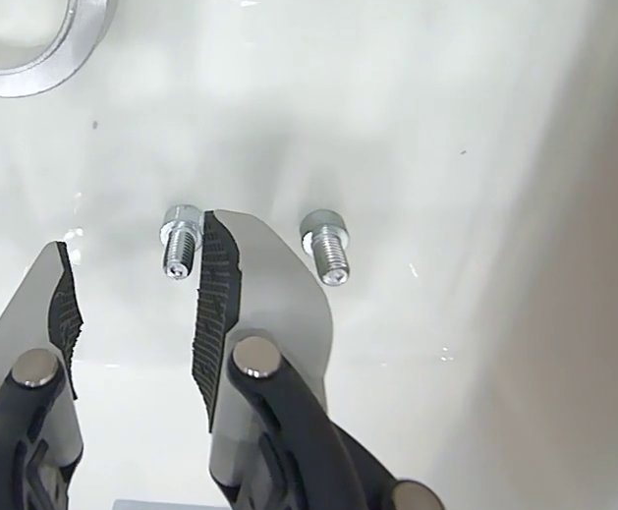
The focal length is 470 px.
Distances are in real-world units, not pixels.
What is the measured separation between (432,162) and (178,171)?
0.066m

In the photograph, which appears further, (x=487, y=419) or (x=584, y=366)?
(x=487, y=419)

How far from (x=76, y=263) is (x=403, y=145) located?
0.334 ft

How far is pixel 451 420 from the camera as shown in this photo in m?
0.175

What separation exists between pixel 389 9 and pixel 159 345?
12.6cm

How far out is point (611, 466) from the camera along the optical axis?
0.398 feet

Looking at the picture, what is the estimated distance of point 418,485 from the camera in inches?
3.11

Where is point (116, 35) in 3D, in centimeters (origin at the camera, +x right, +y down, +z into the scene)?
(-4.4, -5.0, 10.0)

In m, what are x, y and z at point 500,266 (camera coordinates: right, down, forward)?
(0.053, 0.004, 0.155)

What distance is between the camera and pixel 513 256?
15.1 centimetres

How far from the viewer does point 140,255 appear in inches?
5.49

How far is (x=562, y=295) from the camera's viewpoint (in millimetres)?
139

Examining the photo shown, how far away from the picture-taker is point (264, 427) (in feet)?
0.258

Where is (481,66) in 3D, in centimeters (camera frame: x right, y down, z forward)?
(3.7, -4.2, 11.8)

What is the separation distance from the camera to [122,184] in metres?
0.123

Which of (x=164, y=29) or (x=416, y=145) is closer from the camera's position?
(x=164, y=29)

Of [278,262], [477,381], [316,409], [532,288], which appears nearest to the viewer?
[316,409]

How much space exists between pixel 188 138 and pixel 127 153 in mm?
17

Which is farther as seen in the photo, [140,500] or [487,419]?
[487,419]

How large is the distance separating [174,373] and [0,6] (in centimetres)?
13.1

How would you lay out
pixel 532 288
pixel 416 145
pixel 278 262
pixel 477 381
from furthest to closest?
1. pixel 477 381
2. pixel 532 288
3. pixel 416 145
4. pixel 278 262

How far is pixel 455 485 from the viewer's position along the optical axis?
15.5cm
